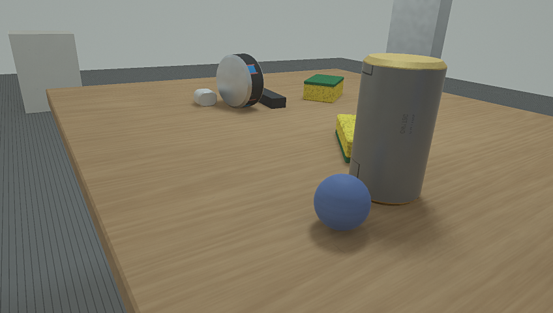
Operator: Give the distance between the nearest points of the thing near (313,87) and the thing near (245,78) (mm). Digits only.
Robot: 108
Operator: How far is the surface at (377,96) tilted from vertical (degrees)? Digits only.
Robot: 0
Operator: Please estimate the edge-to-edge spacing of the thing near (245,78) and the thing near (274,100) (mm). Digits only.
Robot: 18
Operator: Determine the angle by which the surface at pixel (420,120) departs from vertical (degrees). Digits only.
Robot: 0
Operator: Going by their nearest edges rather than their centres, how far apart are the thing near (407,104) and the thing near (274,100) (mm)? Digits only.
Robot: 269
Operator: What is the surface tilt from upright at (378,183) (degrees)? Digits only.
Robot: 0
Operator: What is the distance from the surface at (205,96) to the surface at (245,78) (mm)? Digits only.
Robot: 80
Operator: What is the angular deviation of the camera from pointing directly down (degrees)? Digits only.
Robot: 68
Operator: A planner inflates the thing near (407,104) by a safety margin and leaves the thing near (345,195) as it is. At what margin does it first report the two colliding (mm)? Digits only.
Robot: 28
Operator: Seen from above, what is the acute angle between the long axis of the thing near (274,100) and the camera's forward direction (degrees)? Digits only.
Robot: 29
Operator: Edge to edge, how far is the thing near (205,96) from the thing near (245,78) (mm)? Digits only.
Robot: 7
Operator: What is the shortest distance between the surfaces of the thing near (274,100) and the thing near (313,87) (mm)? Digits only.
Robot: 59
